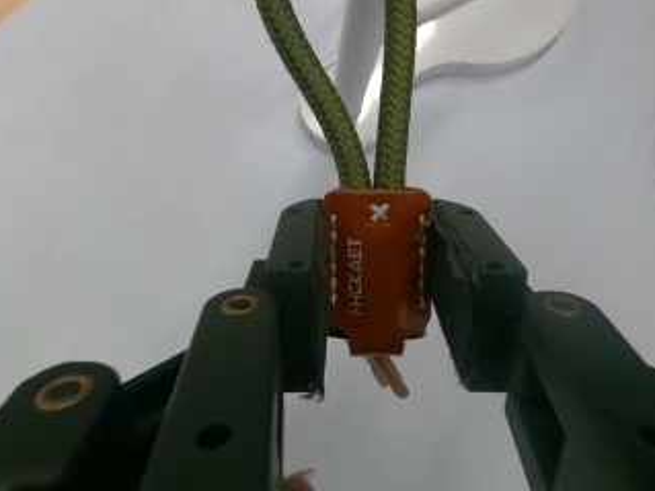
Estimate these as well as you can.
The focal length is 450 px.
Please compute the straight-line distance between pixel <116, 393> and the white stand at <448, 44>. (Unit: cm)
About 29.4 cm

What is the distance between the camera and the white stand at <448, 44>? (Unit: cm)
About 28.9 cm

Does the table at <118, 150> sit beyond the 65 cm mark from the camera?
No

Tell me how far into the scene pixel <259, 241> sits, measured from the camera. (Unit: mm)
About 274 mm

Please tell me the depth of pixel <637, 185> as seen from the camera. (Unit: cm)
About 30.1 cm

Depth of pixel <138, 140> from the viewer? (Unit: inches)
About 10.9 in

